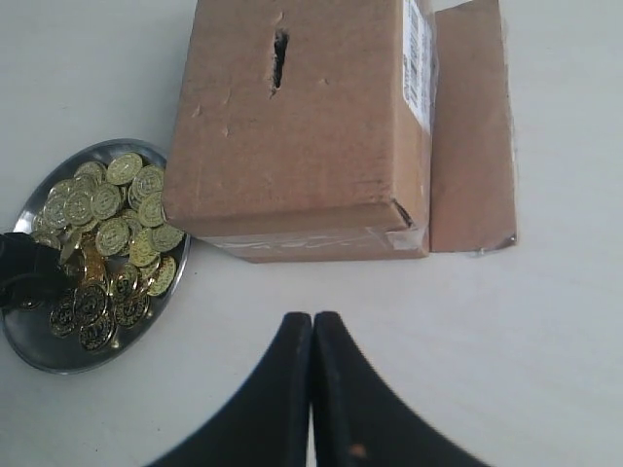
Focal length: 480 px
(1) how much left or right till im lined up with the plate seen at (51,354)
Give it in cm.
Solution: 20.8 to the left
(2) If the hand keeps moving straight where it points, how far until the fingertips are level with the gold coin seen at (122,170)? Give it in cm.
Solution: 32.0
(3) The plate seen at (51,354) — how far ahead of the fingertips along the approach axis? Give it in cm.
Solution: 23.2
(4) From the gripper's perspective, how far above or below its aim is the plate seen at (51,354)? Give it in cm.
Solution: 17.4 down
(5) How far must the arm move sideways so the gripper is aligned with the gold coin seen at (122,170)? Give it in cm.
Solution: 16.4 to the left
